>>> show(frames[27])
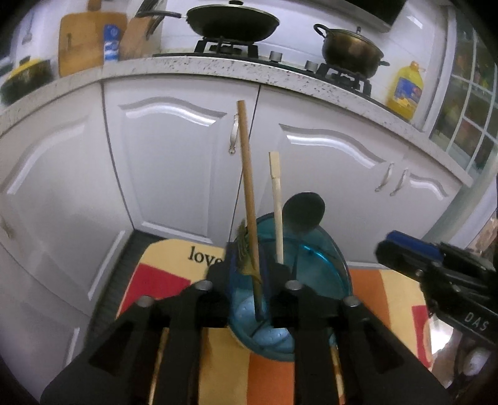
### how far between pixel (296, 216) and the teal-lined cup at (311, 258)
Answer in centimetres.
5.8 centimeters

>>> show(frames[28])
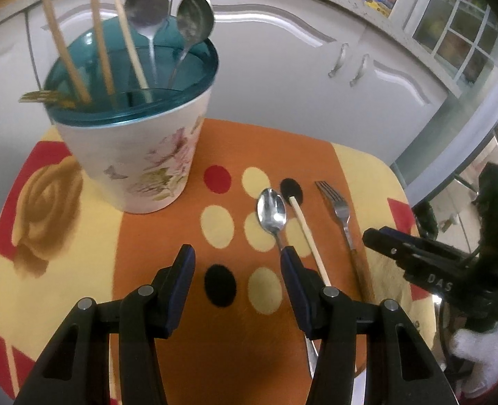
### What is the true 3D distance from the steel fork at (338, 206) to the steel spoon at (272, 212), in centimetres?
9.3 centimeters

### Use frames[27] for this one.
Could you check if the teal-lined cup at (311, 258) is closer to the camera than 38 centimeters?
Yes

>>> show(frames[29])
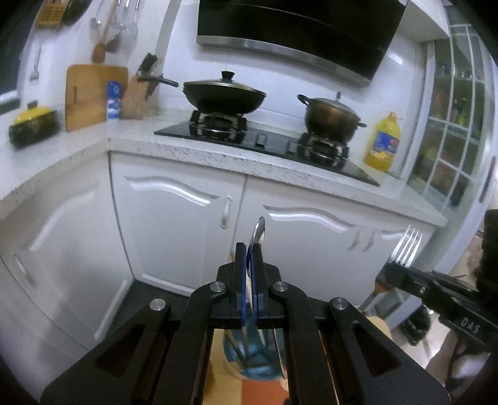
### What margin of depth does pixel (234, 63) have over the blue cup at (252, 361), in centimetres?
58.7 centimeters

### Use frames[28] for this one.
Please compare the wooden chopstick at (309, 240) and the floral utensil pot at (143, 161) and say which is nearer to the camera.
The floral utensil pot

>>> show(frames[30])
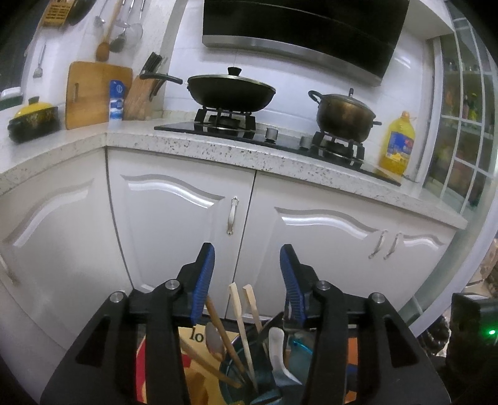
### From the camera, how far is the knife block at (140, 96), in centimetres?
66.7 centimeters

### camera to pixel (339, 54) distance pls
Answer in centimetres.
59.6 centimeters

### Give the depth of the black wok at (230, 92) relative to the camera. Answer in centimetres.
51.6 centimeters

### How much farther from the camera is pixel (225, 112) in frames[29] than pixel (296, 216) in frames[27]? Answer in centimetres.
47.6 centimeters

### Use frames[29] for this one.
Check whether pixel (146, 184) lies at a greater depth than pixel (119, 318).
No

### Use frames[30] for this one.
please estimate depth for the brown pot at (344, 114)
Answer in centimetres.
53.6 centimeters

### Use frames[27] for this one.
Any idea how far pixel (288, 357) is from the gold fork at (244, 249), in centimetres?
9.1 centimeters

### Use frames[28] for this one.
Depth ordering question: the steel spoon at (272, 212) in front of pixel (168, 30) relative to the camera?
No

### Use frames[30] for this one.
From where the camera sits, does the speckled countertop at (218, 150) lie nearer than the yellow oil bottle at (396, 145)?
Yes

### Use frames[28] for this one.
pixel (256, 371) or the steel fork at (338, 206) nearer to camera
Pixel (256, 371)

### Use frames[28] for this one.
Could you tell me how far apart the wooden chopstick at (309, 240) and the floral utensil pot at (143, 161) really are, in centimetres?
16.5 centimeters

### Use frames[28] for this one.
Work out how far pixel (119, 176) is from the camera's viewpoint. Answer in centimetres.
11.5 centimeters

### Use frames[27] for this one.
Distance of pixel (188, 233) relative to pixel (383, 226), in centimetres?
77.3 centimeters

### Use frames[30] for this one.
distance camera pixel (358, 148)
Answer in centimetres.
65.2 centimeters

